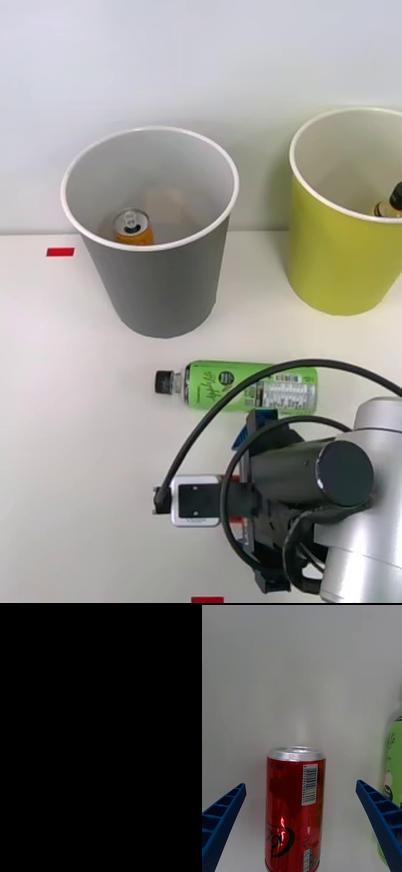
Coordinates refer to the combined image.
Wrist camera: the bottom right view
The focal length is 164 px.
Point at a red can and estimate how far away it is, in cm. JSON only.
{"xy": [295, 813], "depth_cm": 12.6}
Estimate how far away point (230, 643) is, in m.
0.152
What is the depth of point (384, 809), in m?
0.118
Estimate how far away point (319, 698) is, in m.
0.179
